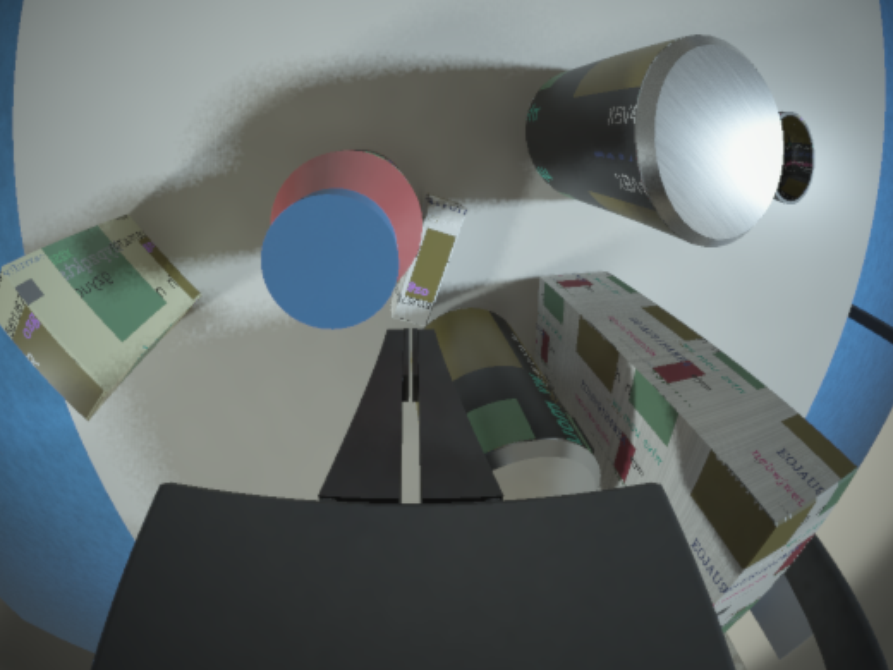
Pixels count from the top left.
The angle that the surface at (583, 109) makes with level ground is 90 degrees.
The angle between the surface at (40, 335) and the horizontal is 1 degree.
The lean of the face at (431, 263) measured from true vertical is 90 degrees.
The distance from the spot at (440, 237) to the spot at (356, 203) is 11.9 centimeters.
